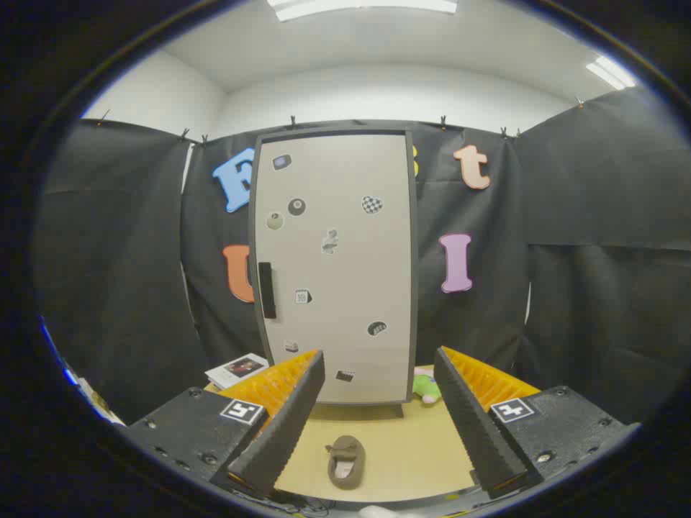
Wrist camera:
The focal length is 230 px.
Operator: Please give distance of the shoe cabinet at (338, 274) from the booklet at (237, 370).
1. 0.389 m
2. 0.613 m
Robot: 2
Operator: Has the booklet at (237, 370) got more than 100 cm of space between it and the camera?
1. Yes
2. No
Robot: 2
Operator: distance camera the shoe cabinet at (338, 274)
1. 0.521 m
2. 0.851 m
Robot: 1
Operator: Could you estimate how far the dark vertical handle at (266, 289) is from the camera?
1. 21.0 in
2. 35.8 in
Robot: 1
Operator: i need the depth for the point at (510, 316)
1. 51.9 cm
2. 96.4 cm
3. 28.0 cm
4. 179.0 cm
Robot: 2
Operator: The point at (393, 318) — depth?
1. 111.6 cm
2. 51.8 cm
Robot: 2
